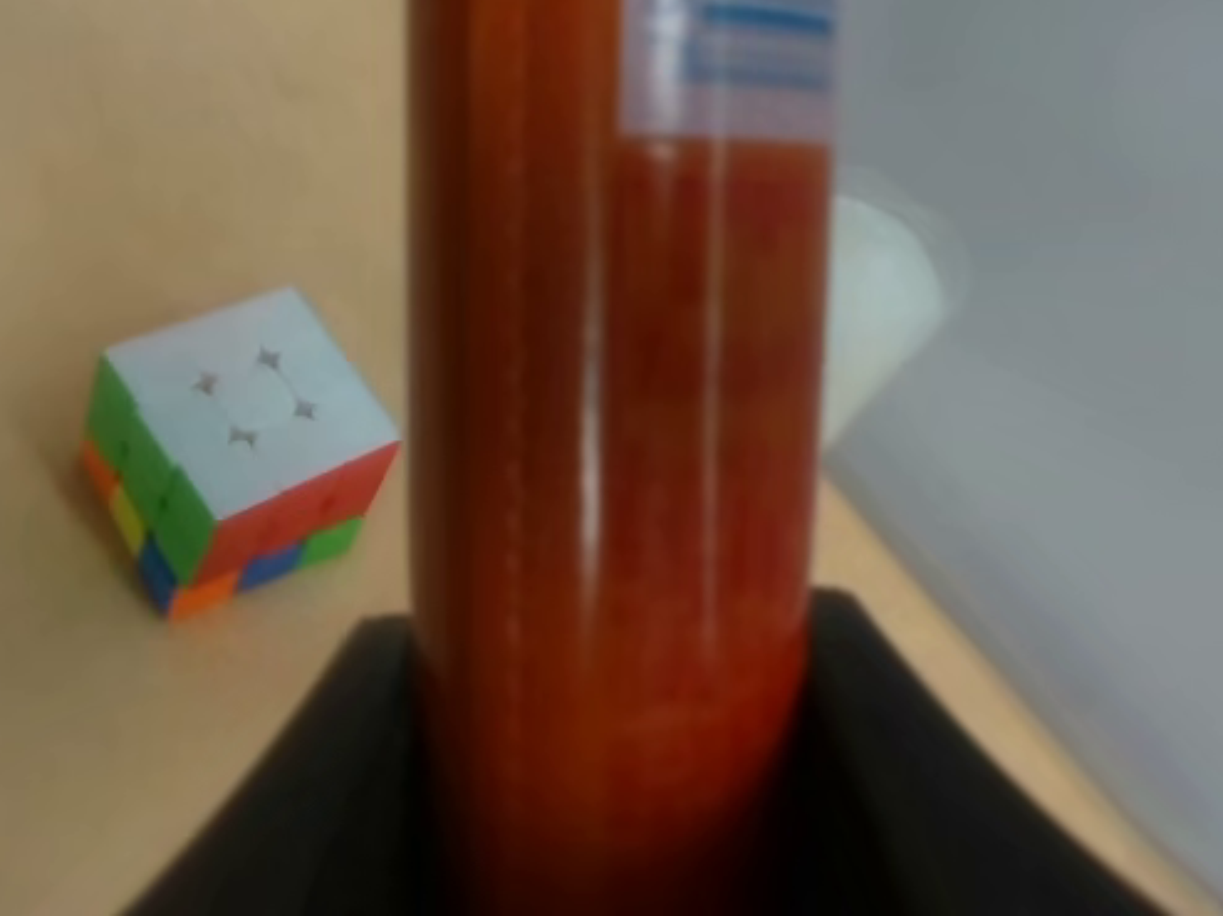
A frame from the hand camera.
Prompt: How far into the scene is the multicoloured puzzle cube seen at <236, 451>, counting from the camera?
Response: Approximately 37.7 cm.

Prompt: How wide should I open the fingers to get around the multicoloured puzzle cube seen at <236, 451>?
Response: Approximately 7.6 cm.

